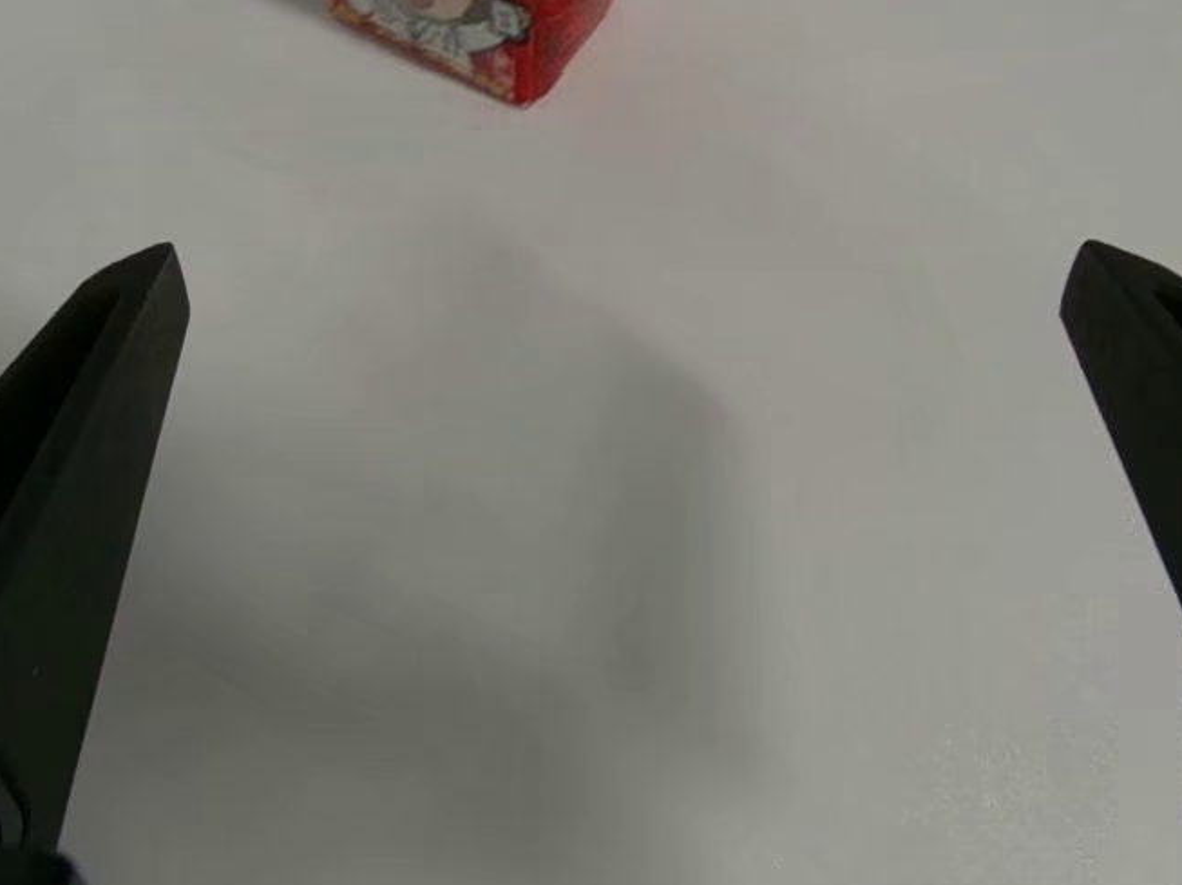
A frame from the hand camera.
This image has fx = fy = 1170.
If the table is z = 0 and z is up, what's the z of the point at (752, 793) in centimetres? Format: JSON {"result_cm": 0.0}
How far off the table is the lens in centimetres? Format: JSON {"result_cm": 18.9}
